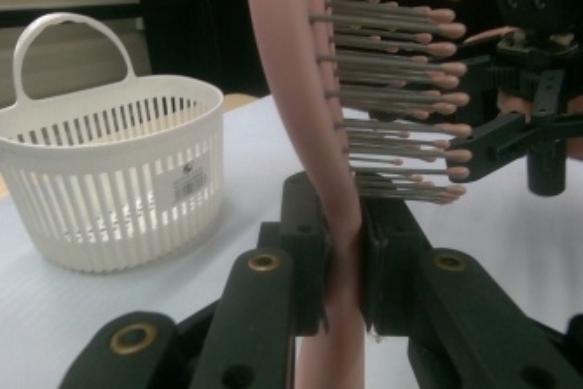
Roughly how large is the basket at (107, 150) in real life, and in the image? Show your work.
True size ≈ 16.3 cm
Edges: (45, 255), (146, 77)
Apparent size = sqrt((146 - 45)^2 + (255 - 77)^2) = 205 px
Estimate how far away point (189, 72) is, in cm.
139.9
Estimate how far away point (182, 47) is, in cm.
135.1
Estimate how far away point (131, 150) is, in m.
0.22
